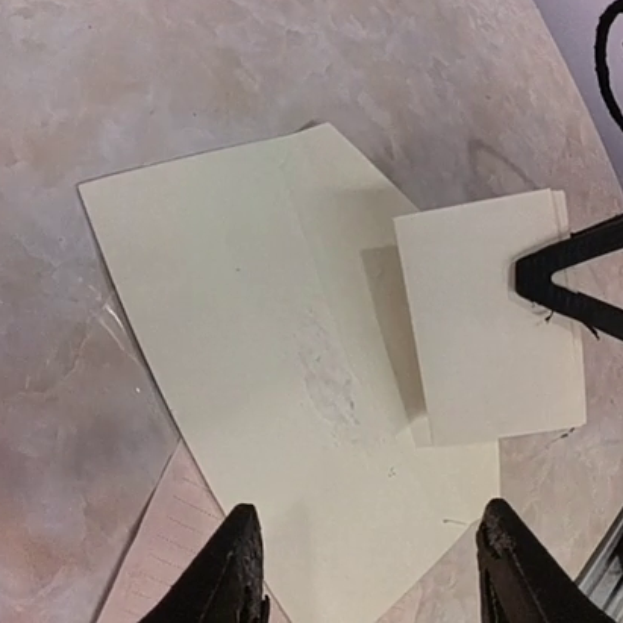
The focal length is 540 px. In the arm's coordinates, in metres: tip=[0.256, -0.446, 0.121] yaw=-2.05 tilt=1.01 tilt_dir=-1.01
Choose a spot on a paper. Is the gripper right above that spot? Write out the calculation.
Paper: pixel (502, 366)
Where the gripper would land: (179, 487)
Gap right in the image ≈ 0.116 m
Gap up in the image ≈ 0.048 m
Image right, in the arm's axes = (cos(yaw), sin(yaw)) = (cos(-2.05), sin(-2.05)) = (-0.461, -0.887)
Image up, in the arm's axes = (-sin(yaw), cos(yaw)) = (0.887, -0.461)
Move = gap right * image right + gap up * image up = 0.116 * (-0.461, -0.887) + 0.048 * (0.887, -0.461) = (-0.011, -0.125) m
New position = tip + move = (0.256, -0.446) + (-0.011, -0.125) = (0.245, -0.571) m
Distance to move = sqrt((-0.011)^2 + (-0.125)^2) = 0.125 m
Lined up (within 0.02 m)? 0.125 >= 0.02, so no
